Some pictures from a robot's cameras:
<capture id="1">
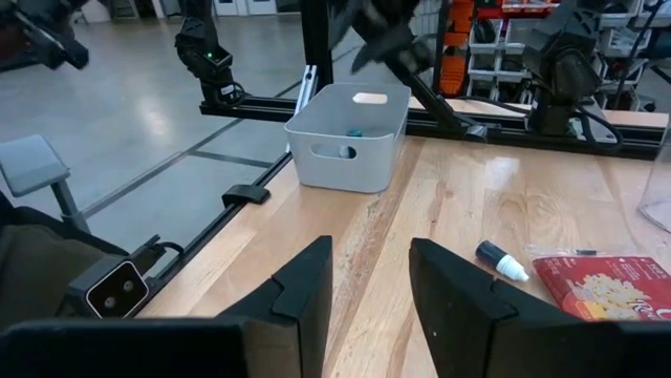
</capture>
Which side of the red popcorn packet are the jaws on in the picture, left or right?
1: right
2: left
2

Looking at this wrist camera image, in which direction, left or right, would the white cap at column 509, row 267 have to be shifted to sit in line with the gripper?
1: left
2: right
1

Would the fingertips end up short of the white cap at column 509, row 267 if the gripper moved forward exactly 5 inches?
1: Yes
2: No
1

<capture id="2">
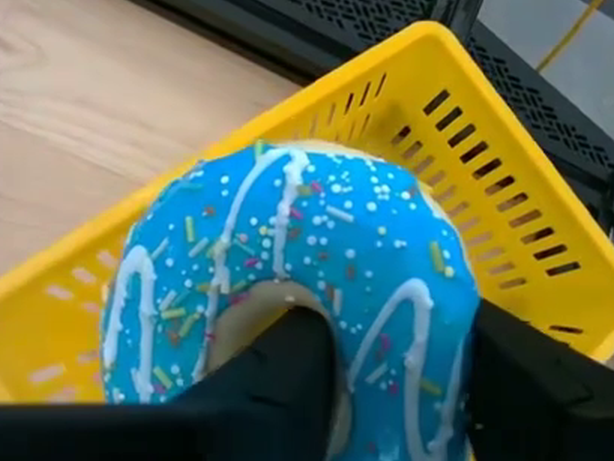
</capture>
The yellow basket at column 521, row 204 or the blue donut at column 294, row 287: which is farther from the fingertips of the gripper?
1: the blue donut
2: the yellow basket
2

